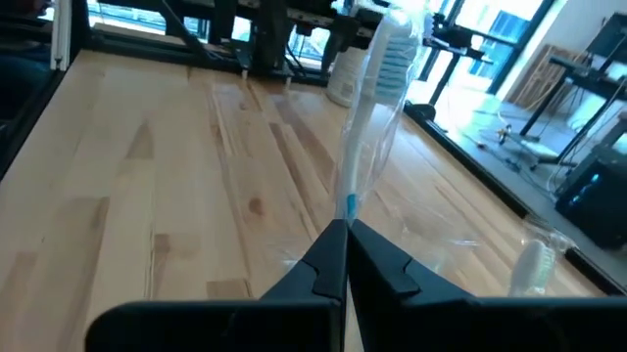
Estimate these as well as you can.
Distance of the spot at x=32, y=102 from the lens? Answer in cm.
42.3 cm
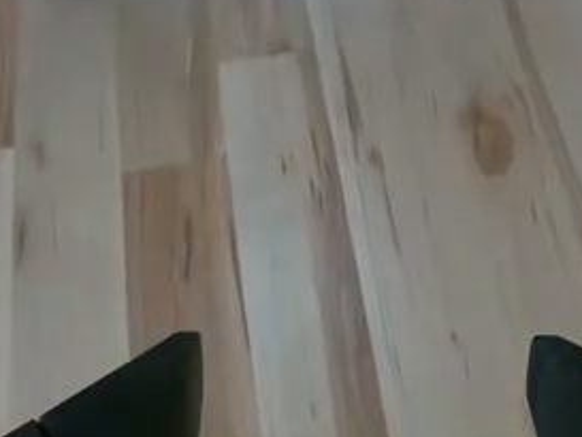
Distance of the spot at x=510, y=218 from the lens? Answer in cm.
27.2 cm
